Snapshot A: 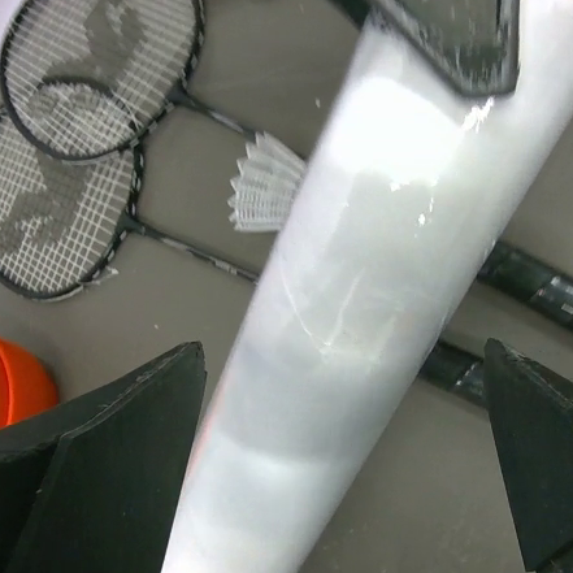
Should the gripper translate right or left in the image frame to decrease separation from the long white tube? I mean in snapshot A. Right
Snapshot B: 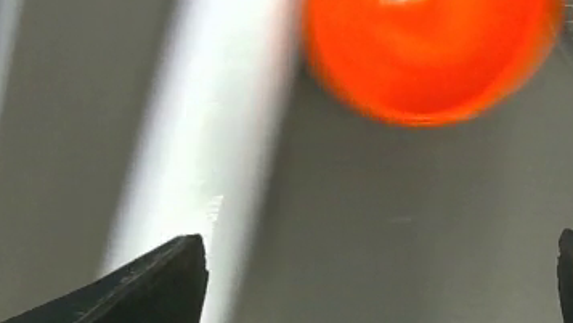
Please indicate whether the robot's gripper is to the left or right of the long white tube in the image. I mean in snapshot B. Right
